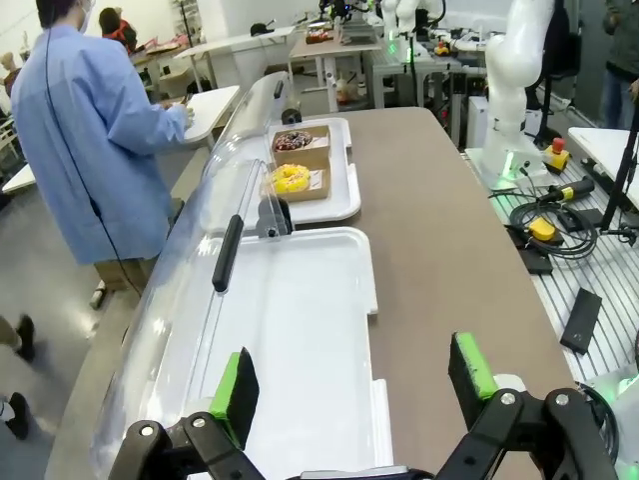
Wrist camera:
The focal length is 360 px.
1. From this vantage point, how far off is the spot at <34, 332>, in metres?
1.669 metres
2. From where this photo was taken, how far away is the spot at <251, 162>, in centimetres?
47.3 centimetres
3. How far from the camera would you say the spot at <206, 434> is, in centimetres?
8.8 centimetres
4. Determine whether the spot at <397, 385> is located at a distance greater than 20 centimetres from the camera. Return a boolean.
true
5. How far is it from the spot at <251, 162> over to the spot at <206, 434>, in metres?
0.422 metres
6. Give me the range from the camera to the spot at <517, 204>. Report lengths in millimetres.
859 millimetres
